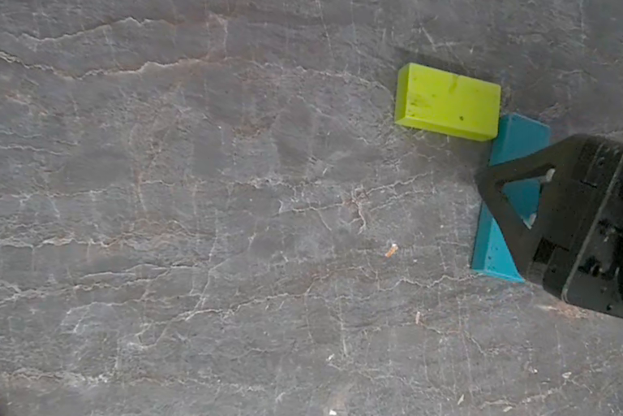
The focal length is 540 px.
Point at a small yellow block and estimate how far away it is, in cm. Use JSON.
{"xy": [448, 102], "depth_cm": 30.6}
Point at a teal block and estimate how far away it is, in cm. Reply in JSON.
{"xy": [524, 136], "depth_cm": 31.8}
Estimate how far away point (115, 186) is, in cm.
26.6
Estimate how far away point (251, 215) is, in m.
0.286
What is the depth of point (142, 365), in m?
0.267
